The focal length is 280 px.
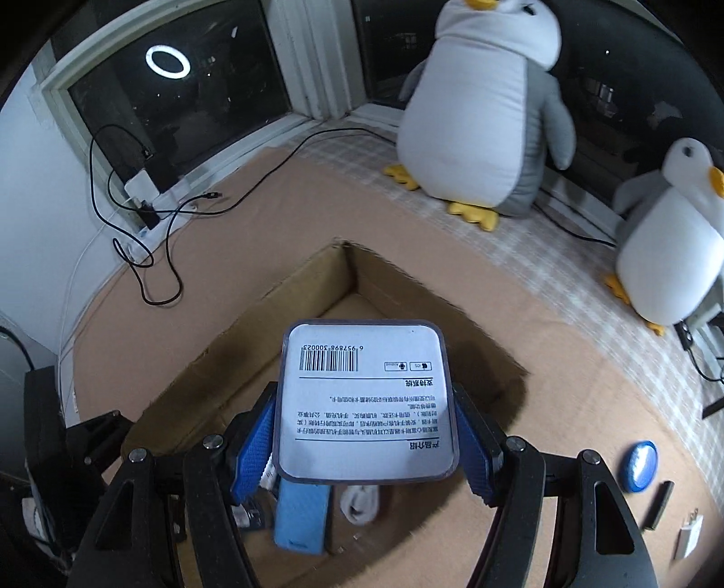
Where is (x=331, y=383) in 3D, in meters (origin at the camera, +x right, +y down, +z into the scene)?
(-0.011, 0.025, 0.098)

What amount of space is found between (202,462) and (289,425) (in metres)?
0.035

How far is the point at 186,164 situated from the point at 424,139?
1.380 feet

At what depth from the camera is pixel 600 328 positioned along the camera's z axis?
204 mm

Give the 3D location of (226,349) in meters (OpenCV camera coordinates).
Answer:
(-0.100, 0.027, 0.186)

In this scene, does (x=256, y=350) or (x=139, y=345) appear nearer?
(x=256, y=350)

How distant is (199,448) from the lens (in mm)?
66

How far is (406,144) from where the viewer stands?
280 mm

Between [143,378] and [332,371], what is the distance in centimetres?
28.1

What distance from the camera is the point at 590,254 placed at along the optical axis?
0.809 ft

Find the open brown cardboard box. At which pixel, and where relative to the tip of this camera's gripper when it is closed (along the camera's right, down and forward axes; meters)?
(398,280), offset (0.023, -0.059, 0.061)

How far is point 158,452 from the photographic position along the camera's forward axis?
0.592 ft

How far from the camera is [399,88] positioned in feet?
1.226

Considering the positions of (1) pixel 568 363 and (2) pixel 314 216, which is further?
(2) pixel 314 216

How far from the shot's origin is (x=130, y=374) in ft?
0.798

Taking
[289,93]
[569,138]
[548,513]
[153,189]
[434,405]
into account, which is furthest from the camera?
[289,93]

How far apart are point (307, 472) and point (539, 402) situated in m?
0.192

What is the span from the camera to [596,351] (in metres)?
0.194

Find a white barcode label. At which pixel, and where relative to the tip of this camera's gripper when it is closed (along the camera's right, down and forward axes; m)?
[366,400], offset (0.000, -0.006, -0.035)
